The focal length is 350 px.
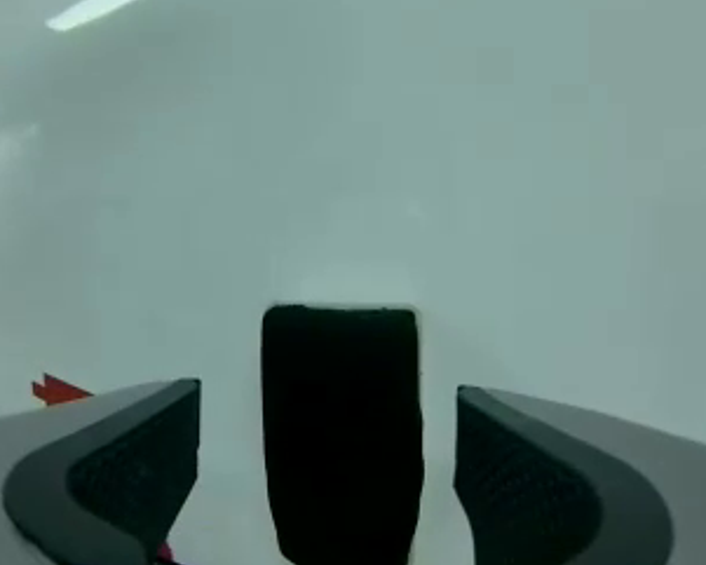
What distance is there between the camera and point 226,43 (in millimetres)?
155

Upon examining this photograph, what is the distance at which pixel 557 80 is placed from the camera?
0.465 ft

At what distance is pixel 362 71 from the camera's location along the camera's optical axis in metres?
0.150

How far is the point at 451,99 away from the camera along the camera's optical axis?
0.485 ft

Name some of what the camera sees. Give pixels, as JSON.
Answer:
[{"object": "eraser", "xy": [341, 455]}, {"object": "whiteboard", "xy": [444, 104]}]

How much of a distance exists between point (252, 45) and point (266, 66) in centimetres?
1.7

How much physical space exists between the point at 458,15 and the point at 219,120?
0.438 feet

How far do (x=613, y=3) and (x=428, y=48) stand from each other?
11.4cm

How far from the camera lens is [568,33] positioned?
13.8cm

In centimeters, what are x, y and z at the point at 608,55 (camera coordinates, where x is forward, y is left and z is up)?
(13.7, -13.4, 11.0)

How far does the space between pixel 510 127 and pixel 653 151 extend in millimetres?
78

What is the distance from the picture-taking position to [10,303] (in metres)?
0.182

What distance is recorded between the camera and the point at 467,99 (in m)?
0.147

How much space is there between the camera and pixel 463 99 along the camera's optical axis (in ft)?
0.483

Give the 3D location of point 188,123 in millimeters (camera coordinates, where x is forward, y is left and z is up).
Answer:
(160, 86, 81)
